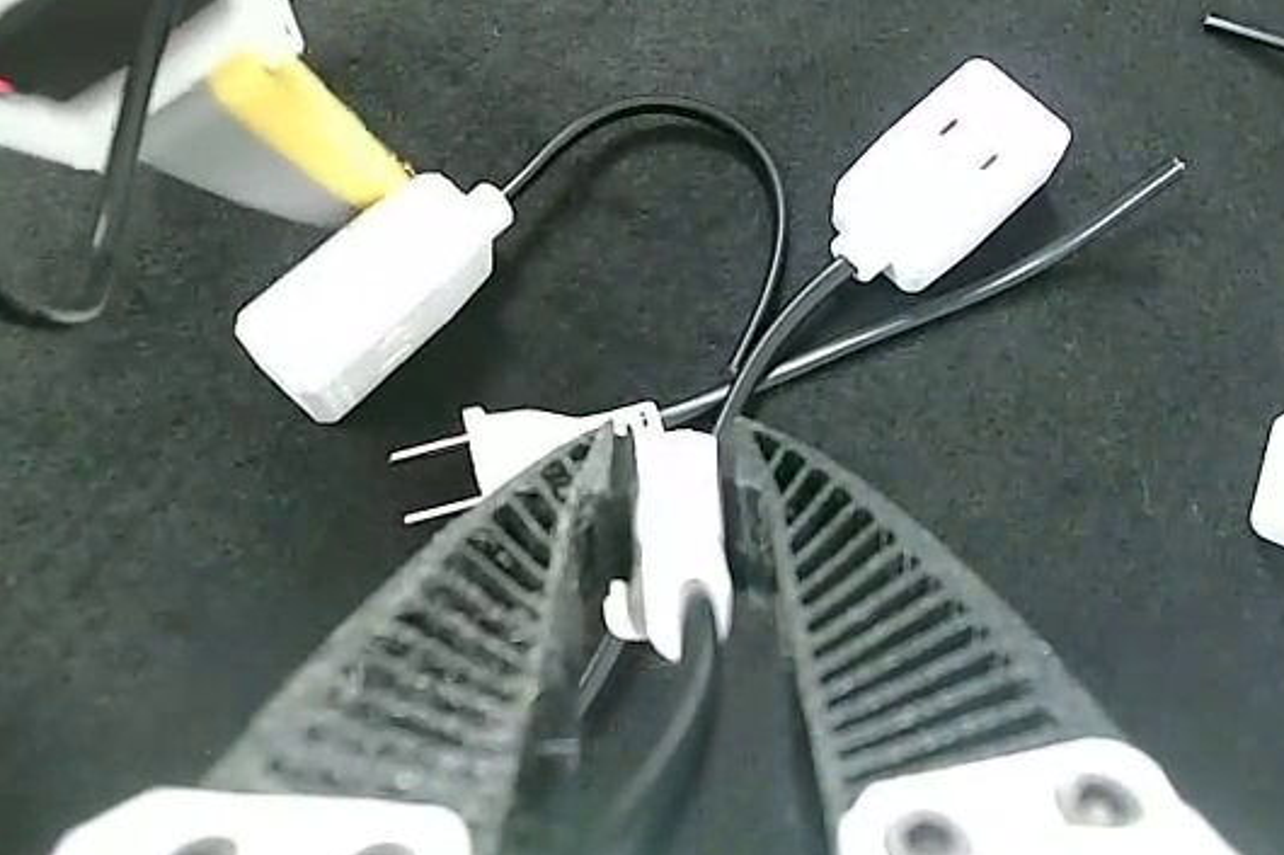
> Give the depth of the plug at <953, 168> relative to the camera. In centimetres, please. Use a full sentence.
The range from the camera to the plug at <953, 168> is 23.6 centimetres.
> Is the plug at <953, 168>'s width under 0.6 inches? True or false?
False
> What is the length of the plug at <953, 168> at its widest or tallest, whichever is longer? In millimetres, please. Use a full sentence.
Taking its longest dimension, the plug at <953, 168> measures about 54 millimetres.
